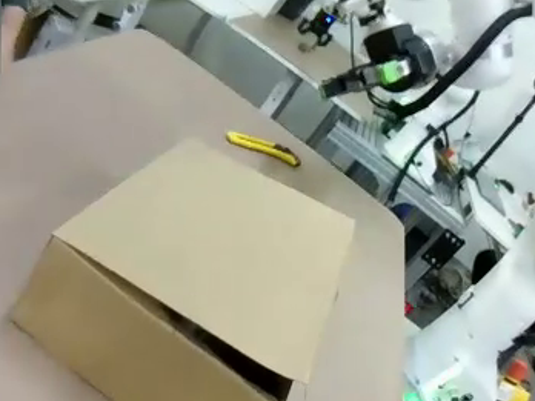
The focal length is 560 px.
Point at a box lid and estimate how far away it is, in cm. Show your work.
Pixel: (243, 254)
Endpoints: (117, 187), (331, 305)
Size in pixels = √((331 - 117)² + (305 - 187)²) = 244 px
Real size ≈ 18.3 cm
Distance from the camera = focal length × real size / size in pixels = 560 × 18.3 / 244 = 42.0 cm
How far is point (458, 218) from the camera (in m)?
1.794
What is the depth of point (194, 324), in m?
0.342
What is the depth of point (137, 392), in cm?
36.7
